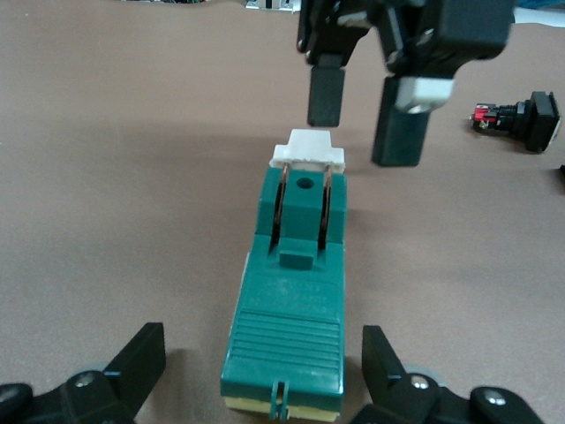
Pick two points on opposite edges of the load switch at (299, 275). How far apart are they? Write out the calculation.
Physical size: about 4.4 cm
Opposite edges: (242, 274), (345, 276)
Apparent size = sqrt((345 - 242)^2 + (276 - 274)^2) = 103 px
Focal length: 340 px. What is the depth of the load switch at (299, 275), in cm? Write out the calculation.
Distance = focal length * physical size / apparent size = 340 * 4.4 / 103 = 14.5 cm
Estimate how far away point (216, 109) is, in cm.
31.8
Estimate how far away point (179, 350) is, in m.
0.15
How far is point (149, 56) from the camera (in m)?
0.41
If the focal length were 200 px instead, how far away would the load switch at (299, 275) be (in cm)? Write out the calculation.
Distance = focal length * physical size / apparent size = 200 * 4.4 / 103 = 8.5 cm
